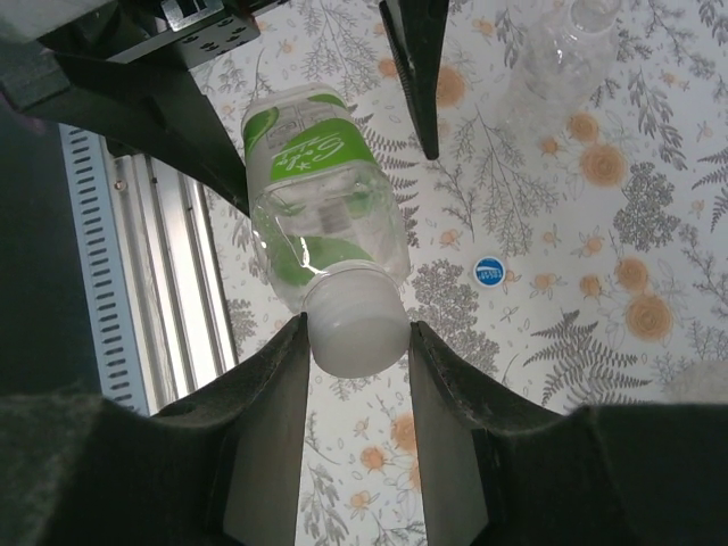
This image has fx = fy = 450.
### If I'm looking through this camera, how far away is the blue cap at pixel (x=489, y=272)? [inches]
About 15.7in

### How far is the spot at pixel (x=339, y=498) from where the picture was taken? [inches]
About 15.4in

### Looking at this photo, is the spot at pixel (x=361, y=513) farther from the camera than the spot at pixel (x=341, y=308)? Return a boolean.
True

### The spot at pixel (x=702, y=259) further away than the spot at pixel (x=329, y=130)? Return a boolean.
True

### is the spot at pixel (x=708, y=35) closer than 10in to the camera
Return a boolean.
False

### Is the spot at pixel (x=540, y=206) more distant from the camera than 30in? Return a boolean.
False

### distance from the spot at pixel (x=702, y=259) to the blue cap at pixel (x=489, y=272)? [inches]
About 7.8in

